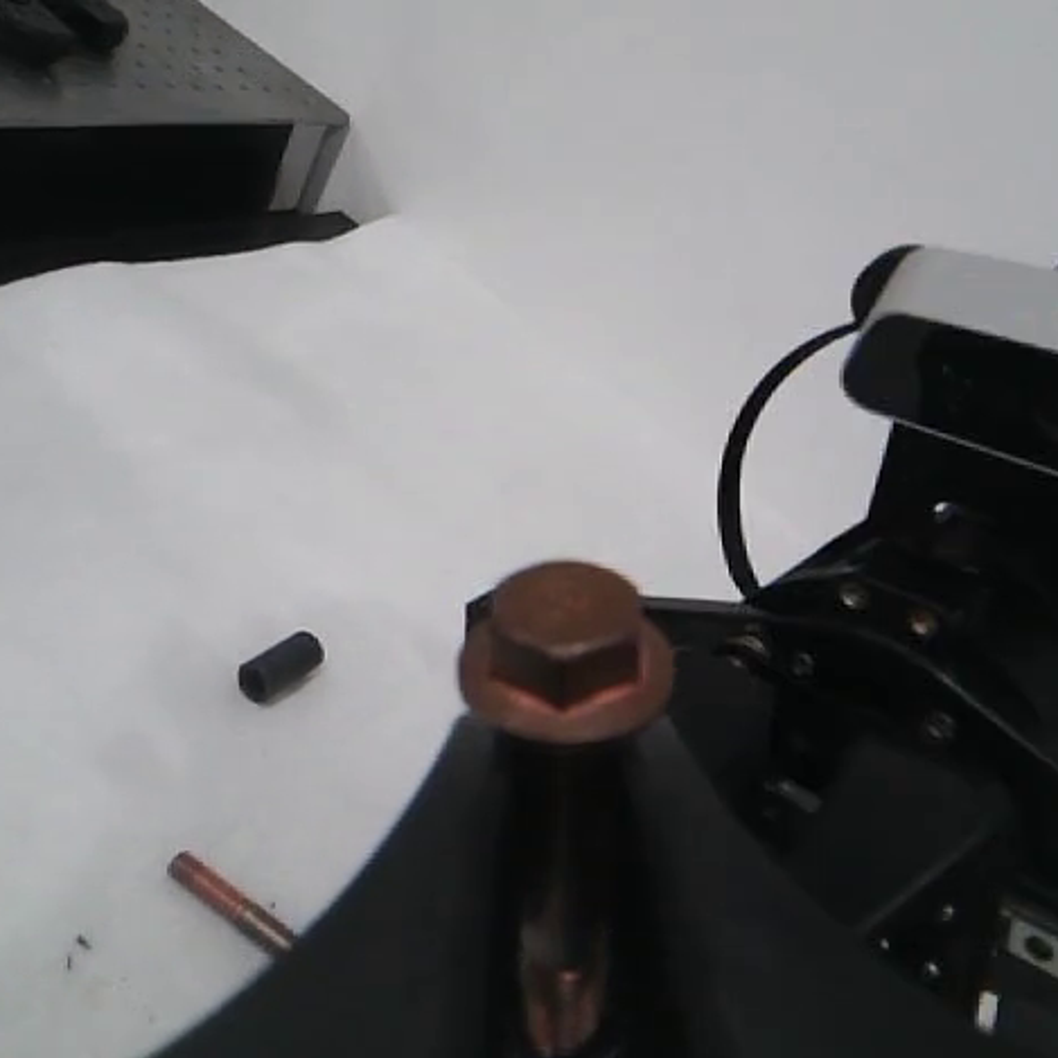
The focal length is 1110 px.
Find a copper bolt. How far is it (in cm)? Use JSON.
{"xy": [567, 655], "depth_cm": 8.8}
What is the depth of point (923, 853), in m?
0.16
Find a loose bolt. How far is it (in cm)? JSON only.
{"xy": [233, 896], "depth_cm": 36.4}
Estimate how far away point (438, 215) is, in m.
0.84
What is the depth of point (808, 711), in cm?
19.2
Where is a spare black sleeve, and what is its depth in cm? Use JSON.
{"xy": [280, 664], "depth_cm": 44.4}
